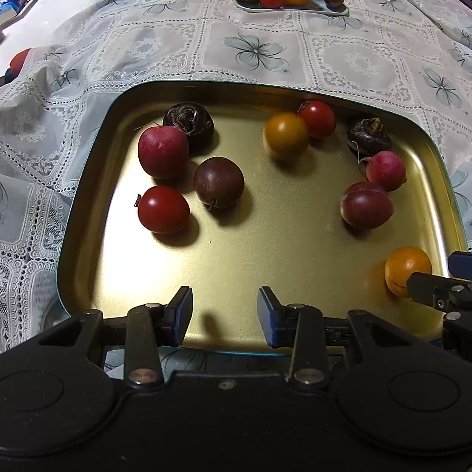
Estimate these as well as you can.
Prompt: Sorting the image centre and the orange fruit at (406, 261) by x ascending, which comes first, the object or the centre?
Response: The centre

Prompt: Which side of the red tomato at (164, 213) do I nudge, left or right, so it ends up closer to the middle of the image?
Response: Left

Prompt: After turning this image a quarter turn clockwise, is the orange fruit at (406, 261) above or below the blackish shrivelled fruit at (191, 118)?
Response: Below

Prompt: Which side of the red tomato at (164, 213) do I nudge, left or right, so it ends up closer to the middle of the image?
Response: Left

